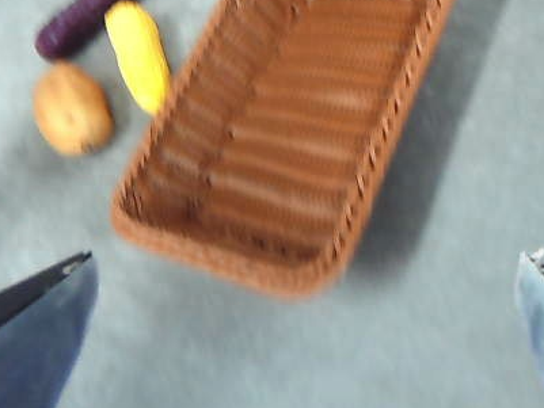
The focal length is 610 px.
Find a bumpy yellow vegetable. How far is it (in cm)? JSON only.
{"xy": [137, 53], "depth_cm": 54.3}
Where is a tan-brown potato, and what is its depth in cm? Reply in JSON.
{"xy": [73, 109], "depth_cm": 52.3}
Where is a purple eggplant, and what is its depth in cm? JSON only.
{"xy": [95, 11], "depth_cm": 61.3}
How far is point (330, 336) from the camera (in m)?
0.392
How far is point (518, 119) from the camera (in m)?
0.416
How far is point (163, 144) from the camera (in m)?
0.446
